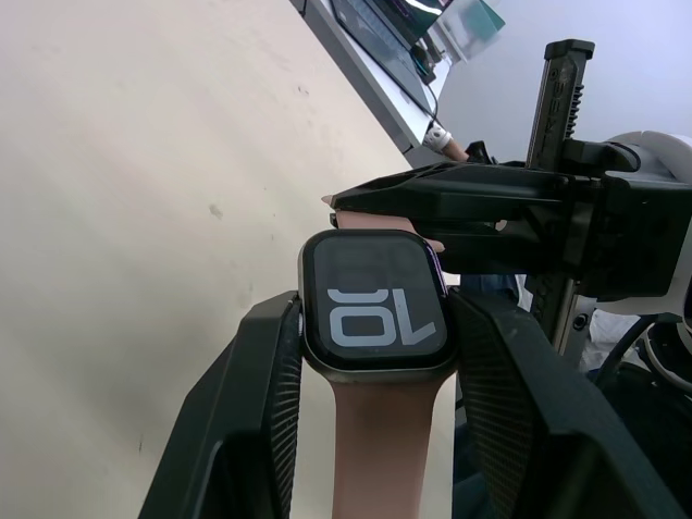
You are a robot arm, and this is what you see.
Prompt: which of the spot at pixel x=457, y=333 and the spot at pixel x=235, y=147 does the camera see from farther away
Response: the spot at pixel x=235, y=147

Prompt: i need the depth for the watch at x=374, y=314
Response: about 3.7 inches

Prompt: distance camera the spot at pixel x=369, y=15
Response: about 36.2 inches

Prompt: Give me the depth of the spot at pixel x=420, y=99.
Response: about 36.1 inches

Prompt: The spot at pixel x=326, y=272 or the spot at pixel x=222, y=292: which one is nearer the camera?
Response: the spot at pixel x=326, y=272

